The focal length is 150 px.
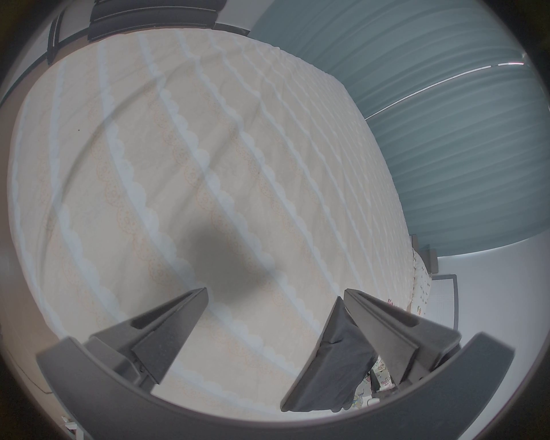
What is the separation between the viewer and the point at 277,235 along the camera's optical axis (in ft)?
0.630

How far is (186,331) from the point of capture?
0.209ft

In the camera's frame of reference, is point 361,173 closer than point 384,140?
Yes

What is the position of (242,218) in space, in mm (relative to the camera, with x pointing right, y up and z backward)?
(-36, 2, -168)

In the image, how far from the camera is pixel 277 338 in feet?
0.531

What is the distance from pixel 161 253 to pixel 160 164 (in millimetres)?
87

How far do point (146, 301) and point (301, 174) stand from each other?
0.263 metres

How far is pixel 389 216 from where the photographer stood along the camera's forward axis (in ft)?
1.937

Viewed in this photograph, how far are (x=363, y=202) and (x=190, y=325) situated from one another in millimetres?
461

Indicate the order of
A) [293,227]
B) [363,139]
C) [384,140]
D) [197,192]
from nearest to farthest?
[197,192] → [293,227] → [363,139] → [384,140]

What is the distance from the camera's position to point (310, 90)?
36.8 cm

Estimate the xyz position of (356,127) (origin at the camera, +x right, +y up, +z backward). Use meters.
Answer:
(0.383, 0.433, -0.567)

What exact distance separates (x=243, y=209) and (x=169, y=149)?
4.19 inches

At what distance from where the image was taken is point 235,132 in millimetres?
180

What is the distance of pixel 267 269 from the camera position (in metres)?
0.174

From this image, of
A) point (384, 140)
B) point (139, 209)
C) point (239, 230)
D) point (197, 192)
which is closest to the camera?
point (139, 209)

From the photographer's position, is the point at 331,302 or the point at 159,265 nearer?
the point at 159,265

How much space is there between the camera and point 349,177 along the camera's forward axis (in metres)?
0.361

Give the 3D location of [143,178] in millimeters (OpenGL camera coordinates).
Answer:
(-124, 40, -110)

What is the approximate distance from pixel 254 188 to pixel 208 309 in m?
0.146

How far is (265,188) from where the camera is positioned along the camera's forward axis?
19.5 centimetres

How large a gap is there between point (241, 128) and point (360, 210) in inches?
13.68

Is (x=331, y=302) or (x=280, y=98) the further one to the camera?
(x=280, y=98)
